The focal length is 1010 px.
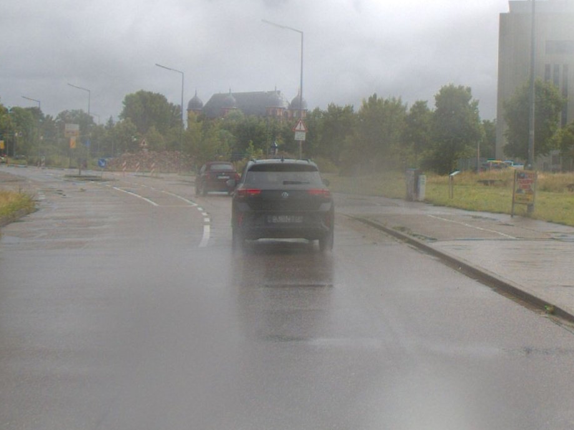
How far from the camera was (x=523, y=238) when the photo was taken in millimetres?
18940

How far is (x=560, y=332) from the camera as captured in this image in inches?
365

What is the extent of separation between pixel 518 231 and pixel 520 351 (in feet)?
42.0

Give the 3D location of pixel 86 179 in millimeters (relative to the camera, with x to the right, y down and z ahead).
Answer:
(-12915, -2235, 66144)

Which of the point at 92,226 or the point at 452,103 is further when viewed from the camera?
the point at 452,103

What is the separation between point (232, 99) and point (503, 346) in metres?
48.3

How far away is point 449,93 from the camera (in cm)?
7169

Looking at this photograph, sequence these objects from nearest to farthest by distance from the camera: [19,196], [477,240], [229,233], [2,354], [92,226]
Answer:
[2,354] < [229,233] < [477,240] < [92,226] < [19,196]

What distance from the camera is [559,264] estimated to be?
14009 mm

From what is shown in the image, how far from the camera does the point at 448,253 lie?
53.1ft

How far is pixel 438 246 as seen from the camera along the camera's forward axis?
1743 cm

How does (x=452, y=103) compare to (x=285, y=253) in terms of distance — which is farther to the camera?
(x=452, y=103)

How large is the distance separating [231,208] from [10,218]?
12.1m

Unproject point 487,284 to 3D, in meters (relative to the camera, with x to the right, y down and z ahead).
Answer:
(2.58, 0.85, 12.83)

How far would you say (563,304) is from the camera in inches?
405

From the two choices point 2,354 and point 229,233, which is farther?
point 229,233

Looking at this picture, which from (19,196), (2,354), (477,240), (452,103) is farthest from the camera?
(452,103)

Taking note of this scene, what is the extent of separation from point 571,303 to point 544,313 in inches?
17.0

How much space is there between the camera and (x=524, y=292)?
11489 mm

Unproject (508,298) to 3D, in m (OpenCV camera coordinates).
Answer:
(2.54, 0.92, 11.47)

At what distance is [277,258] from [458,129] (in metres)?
56.6

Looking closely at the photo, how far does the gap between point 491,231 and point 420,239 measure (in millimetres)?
2004

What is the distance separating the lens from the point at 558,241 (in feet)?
59.5
